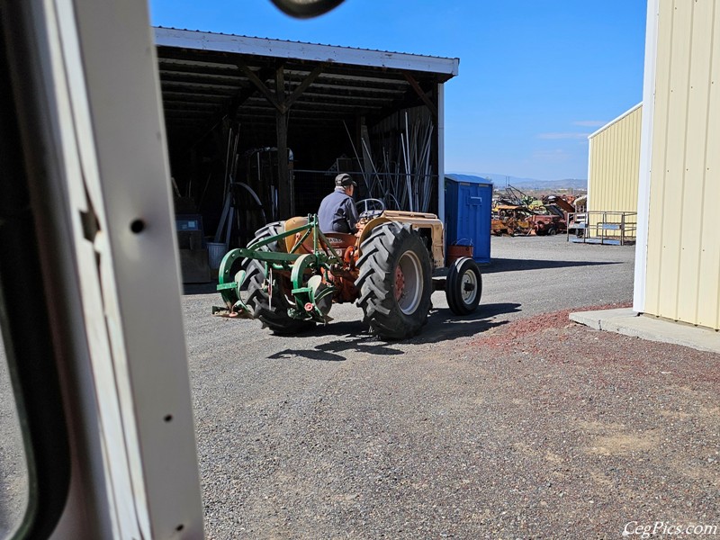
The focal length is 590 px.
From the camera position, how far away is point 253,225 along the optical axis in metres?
13.8

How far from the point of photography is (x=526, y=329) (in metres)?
6.00

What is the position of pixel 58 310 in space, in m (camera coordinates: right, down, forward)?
(-0.49, 0.06, 0.95)

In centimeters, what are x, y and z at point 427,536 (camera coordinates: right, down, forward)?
(28, 112, 248)

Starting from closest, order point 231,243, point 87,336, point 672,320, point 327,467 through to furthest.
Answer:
point 87,336 < point 327,467 < point 672,320 < point 231,243

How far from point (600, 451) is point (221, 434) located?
219 centimetres

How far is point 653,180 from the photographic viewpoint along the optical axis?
6.09 m

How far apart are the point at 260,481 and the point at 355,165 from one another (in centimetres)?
1358

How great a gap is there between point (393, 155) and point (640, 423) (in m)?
12.4

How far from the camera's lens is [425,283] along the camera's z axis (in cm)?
652

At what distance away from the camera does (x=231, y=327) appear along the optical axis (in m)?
7.06

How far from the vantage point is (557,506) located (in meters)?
2.67

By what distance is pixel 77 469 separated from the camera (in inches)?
39.8

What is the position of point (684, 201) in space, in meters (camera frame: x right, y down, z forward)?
(3.13, -0.66, 5.70)

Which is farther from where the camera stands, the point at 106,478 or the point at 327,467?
the point at 327,467

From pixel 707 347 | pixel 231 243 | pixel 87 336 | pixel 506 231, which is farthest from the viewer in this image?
pixel 506 231

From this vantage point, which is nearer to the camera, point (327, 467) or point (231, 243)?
point (327, 467)

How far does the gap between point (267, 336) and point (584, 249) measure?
51.2 ft

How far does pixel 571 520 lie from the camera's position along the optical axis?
2.55 m

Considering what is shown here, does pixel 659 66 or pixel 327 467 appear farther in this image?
pixel 659 66

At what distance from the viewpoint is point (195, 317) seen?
307 inches

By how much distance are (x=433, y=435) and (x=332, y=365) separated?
5.67 feet

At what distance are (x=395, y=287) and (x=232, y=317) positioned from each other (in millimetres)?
1634
